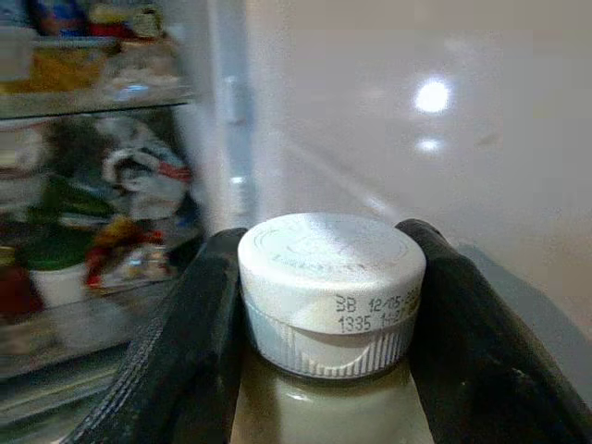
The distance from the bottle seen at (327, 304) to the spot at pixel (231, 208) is 28.3 cm.
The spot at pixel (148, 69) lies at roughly 42.2 cm from the camera.
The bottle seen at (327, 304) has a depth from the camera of 5.9 cm.
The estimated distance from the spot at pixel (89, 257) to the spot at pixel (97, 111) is 21.0 cm.
